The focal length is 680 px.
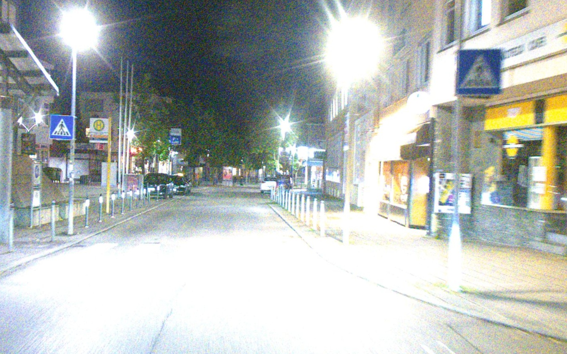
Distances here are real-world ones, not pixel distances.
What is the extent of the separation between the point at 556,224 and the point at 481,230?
3.23 meters

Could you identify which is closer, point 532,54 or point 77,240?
point 532,54

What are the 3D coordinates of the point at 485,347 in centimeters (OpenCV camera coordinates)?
(189, 152, 646)

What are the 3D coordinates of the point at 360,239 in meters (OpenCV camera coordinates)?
(1.98, 1.53, 17.58)

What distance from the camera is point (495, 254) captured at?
13937mm

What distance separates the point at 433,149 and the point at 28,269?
11305mm

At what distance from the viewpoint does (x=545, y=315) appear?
7782mm

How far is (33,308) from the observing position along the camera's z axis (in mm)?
8036

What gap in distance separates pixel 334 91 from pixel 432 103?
122 ft

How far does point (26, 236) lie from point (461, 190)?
444 inches

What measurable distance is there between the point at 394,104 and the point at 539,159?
1041 centimetres

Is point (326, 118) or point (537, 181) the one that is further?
point (326, 118)

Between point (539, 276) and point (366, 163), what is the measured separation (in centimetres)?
2474

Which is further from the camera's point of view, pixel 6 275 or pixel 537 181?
pixel 537 181

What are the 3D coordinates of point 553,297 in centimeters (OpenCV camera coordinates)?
(352, 150, 903)

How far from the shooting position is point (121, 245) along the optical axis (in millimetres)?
16116

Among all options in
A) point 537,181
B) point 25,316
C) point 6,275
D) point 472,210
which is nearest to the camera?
point 25,316

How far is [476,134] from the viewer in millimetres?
18590

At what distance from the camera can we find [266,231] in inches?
785

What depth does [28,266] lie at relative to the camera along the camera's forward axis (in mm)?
11843

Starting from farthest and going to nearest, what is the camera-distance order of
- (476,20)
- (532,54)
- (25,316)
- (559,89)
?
(476,20) → (559,89) → (532,54) → (25,316)

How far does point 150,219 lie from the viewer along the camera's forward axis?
24.6 meters

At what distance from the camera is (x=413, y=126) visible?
21.9 metres
